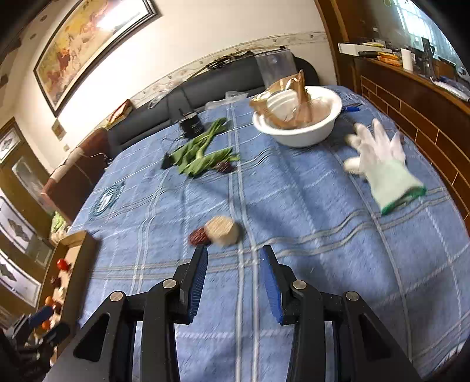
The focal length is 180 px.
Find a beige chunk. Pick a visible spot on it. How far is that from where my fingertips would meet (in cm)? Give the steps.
Where the fingertips would meet: at (233, 252), depth ≈ 12.9 cm
Beige chunk: at (222, 231), depth ≈ 18.4 cm
Ahead = object depth − fingertip depth = 18.4 − 12.9 = 5.5 cm
Right of the fingertips ≈ -1.1 cm
Down from the fingertips ≈ -0.7 cm
Total distance = √(ahead² + right² + down²) = √(5.5² + (-1.1)² + (-0.7)²) = 5.7 cm
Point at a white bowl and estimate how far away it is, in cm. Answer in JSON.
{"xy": [304, 137], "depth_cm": 22.4}
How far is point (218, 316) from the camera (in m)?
0.143
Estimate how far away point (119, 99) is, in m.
1.296
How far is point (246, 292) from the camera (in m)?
0.151
